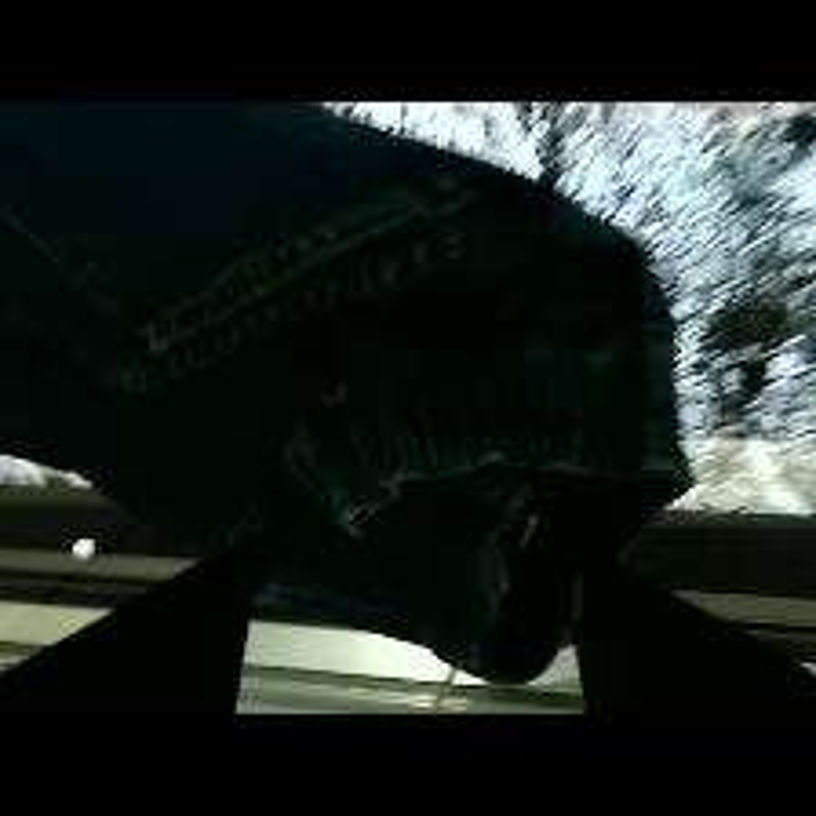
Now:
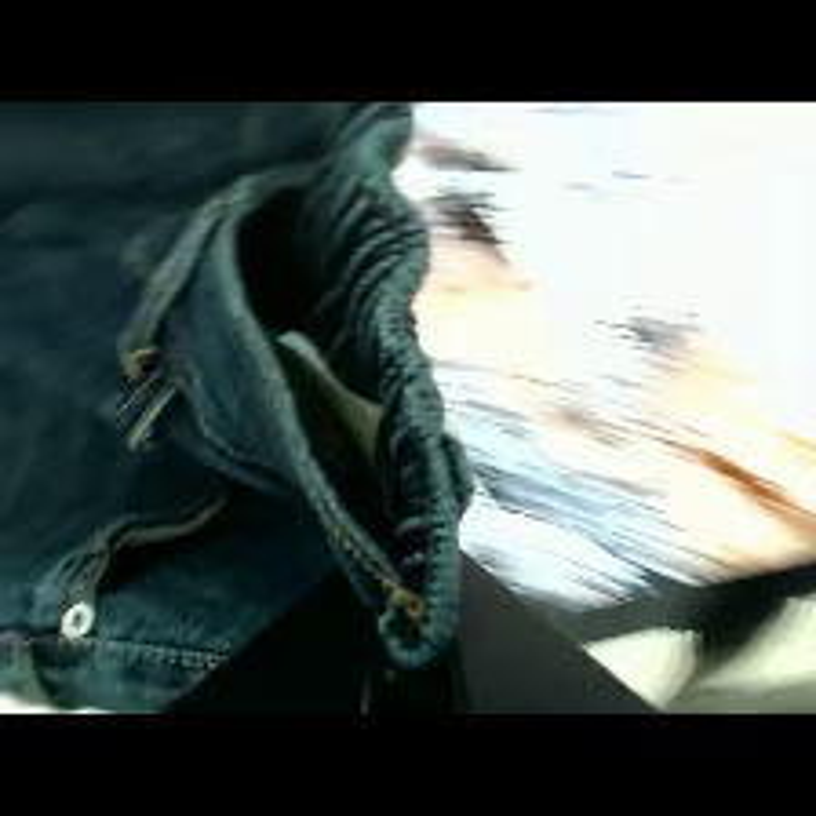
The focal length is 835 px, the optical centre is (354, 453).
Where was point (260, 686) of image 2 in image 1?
on the gripper
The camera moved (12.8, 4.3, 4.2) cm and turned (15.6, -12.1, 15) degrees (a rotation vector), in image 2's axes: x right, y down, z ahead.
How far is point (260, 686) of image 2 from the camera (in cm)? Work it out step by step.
Match in image 1: it moves with the camera, so can't triangulate
Estimated depth ~ 10.9 cm
